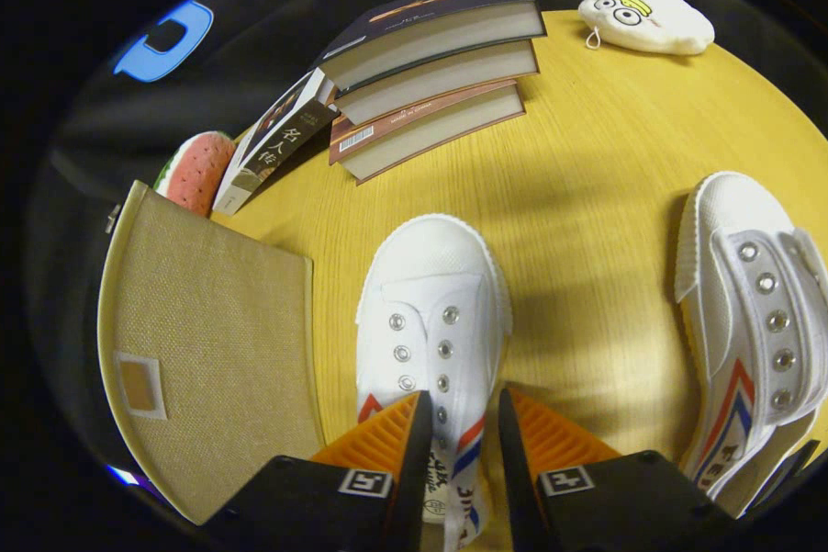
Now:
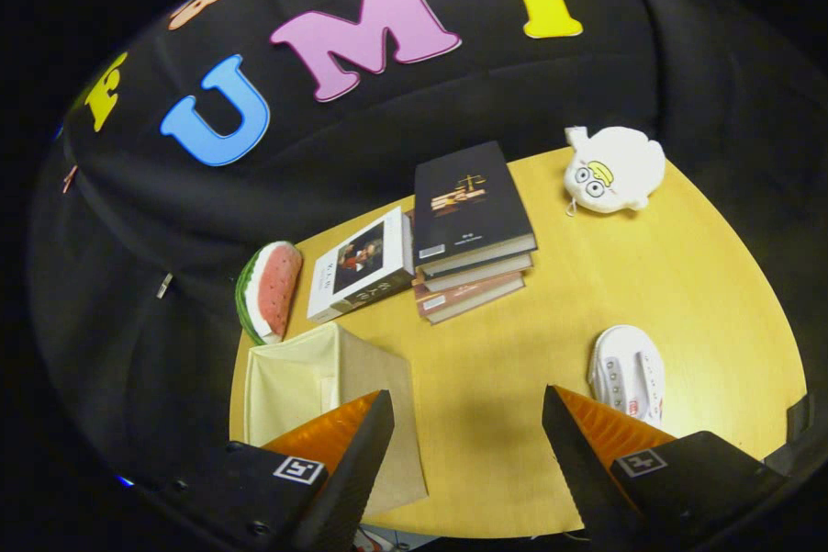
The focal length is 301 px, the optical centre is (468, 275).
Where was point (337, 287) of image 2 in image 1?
[244, 157]
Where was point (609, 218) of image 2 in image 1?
[653, 58]
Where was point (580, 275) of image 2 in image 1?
[623, 104]
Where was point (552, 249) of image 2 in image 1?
[570, 74]
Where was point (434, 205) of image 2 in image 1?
[373, 19]
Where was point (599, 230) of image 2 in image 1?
[641, 67]
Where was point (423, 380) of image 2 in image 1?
[331, 288]
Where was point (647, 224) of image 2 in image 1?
[708, 76]
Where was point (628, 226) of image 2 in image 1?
[682, 71]
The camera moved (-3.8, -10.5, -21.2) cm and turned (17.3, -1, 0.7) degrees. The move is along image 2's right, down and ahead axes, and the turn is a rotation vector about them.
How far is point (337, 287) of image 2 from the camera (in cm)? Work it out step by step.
In image 1: (244, 157)
Lens distortion: too large to triangulate
Depth ≈ 53.9 cm
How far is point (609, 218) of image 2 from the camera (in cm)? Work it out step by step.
In image 1: (653, 58)
Lens distortion: too large to triangulate
Depth ≈ 48.5 cm
